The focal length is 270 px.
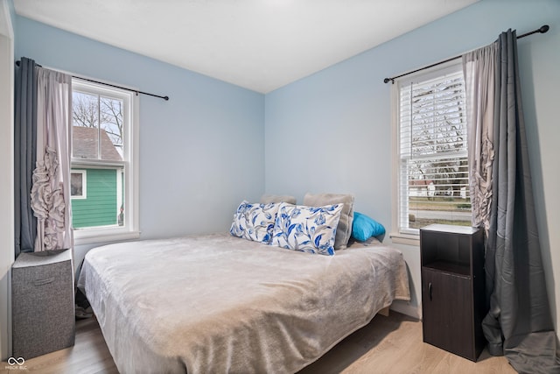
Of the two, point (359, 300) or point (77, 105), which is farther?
point (77, 105)

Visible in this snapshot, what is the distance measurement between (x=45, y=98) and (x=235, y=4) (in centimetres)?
171

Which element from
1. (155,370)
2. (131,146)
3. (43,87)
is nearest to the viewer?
(155,370)

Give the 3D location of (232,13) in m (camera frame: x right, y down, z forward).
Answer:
(-0.38, -1.36, 2.12)

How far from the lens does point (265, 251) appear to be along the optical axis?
2.25 m

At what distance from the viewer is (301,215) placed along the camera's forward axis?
2.36 meters

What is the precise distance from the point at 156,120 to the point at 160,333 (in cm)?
243

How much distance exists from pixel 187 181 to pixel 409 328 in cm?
262

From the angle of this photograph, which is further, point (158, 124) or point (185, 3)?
point (158, 124)

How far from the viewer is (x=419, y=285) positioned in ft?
7.64

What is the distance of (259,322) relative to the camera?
121cm

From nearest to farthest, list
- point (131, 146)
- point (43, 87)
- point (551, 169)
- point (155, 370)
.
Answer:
point (155, 370) < point (551, 169) < point (43, 87) < point (131, 146)

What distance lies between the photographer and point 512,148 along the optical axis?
5.68 feet

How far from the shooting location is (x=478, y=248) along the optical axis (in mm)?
1851

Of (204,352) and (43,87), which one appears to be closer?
(204,352)

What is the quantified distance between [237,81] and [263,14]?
138 centimetres

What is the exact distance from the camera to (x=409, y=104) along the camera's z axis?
2.45 meters

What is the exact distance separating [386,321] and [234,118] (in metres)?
2.84

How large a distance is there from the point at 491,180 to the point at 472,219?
0.31 metres

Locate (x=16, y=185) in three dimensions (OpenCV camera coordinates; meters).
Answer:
(-1.99, -0.01, 2.03)

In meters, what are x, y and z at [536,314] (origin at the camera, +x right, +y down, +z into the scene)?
(1.62, 0.81, 1.70)

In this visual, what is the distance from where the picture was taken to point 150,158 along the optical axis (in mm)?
2855

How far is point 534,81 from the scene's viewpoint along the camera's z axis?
180cm
